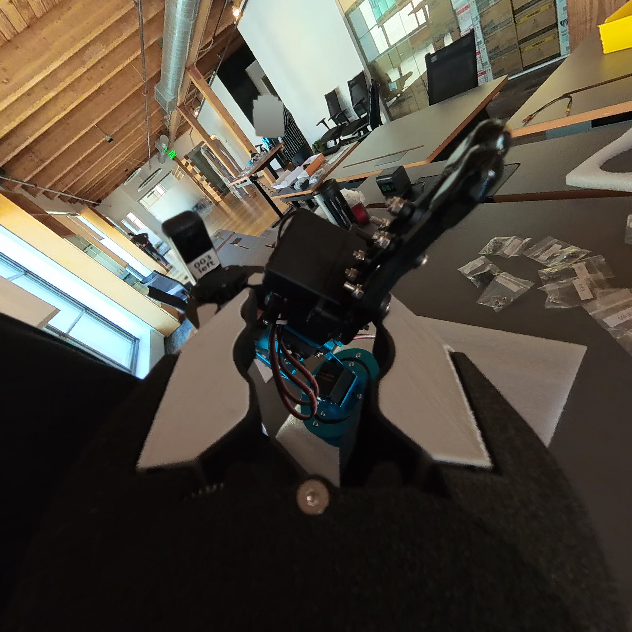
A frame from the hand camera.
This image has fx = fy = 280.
distance camera pixel 6,250
Measure in m. A rough figure will do. Leave out the unit.
3.65

How far does pixel 535,177 lie from the point of view of this shot? Measure in m. A rough figure will do. Leave out the unit.
0.49

Estimate how far pixel 346,358 lies from pixel 231,372 in the physical scene. Measure in m. A rough figure will do. Leave out the unit.
0.29

Has pixel 363,266 got more than 0.19 m of space between it and the camera? (yes/no)
no

What's the camera depth reading for pixel 346,358? Measure in m. A rough figure will do. Leave out the unit.
0.36

